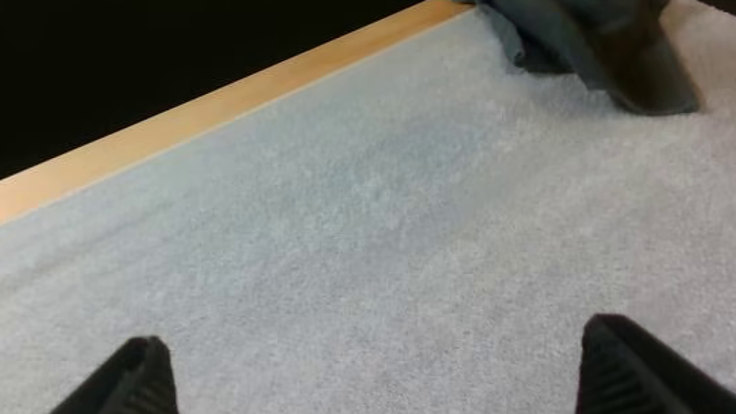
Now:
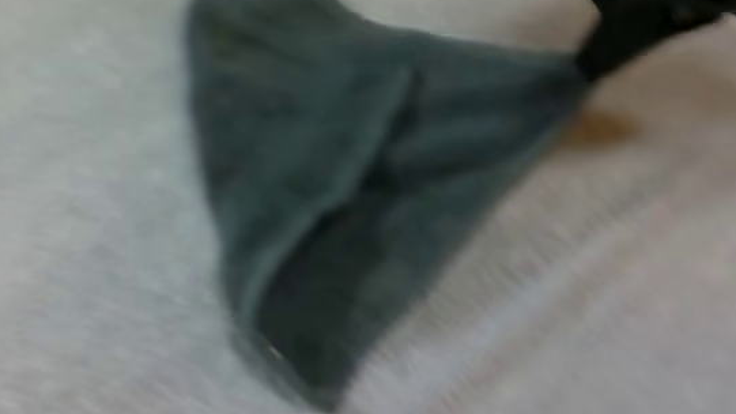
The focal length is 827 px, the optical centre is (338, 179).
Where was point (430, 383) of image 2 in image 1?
out of view
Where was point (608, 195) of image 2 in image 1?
out of view
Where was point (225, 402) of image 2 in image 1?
out of view
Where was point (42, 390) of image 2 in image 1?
out of view
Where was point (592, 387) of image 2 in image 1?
out of view
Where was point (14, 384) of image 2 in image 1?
out of view
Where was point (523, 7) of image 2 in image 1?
out of view
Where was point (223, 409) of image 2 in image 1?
out of view
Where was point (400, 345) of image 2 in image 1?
out of view
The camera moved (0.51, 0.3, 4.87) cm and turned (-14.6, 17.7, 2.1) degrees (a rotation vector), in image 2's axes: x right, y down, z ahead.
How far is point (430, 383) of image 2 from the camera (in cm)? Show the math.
Same point in image 1: out of view, so can't triangulate
Depth ≈ 36.7 cm
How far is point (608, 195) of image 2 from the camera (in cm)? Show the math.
Same point in image 1: out of view, so can't triangulate
Depth ≈ 44.2 cm
